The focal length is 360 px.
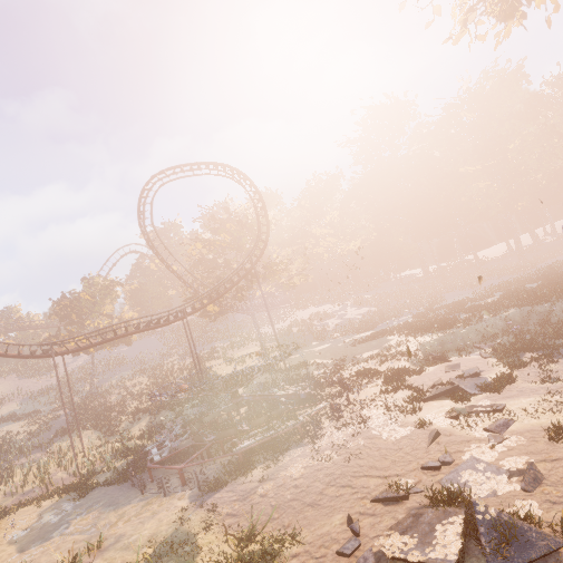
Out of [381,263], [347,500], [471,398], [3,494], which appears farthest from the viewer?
[381,263]

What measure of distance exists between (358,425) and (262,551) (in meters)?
7.88

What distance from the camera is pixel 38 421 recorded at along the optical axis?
43152 mm

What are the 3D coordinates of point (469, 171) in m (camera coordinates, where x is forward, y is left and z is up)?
(59.94, -31.85, 18.84)

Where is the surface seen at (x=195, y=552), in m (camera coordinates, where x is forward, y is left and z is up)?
(11.74, 2.71, -8.47)

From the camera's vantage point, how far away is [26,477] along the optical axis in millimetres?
26182

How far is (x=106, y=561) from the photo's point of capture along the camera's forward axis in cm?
1290

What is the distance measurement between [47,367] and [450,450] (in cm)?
7219

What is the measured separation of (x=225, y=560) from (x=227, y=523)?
5.50 feet

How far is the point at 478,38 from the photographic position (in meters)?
24.9

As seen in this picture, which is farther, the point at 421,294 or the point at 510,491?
the point at 421,294

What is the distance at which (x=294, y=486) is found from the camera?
13693 millimetres

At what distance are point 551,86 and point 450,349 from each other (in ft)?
257

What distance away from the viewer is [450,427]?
15.0 m

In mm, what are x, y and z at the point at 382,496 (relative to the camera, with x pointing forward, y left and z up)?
(11561, -3131, -6612)

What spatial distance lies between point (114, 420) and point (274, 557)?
31999 mm

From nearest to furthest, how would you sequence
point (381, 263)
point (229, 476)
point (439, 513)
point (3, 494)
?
point (439, 513)
point (229, 476)
point (3, 494)
point (381, 263)

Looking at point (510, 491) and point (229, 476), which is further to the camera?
point (229, 476)

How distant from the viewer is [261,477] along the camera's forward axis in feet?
49.7

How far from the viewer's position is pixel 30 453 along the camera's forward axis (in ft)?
107

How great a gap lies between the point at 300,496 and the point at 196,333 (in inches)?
2317

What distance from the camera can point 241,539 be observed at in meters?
11.8
